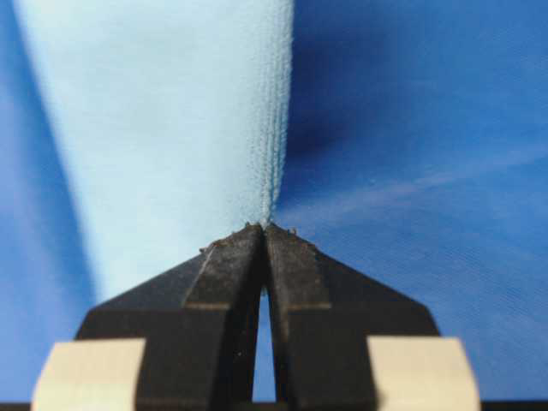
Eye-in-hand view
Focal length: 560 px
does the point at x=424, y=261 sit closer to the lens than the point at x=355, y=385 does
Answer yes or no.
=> no
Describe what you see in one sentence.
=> My black gripper fingers are at the edge of a pale blue cloth that lies over a darker blue surface.
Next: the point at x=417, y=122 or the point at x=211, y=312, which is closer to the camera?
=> the point at x=211, y=312
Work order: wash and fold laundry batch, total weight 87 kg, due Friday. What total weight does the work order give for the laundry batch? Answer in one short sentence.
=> The work order gives a total weight of 87 kg.
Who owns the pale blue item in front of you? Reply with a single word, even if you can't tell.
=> Unknown
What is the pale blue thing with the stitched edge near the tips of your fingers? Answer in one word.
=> Cloth
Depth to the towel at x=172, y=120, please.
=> 25.2 cm
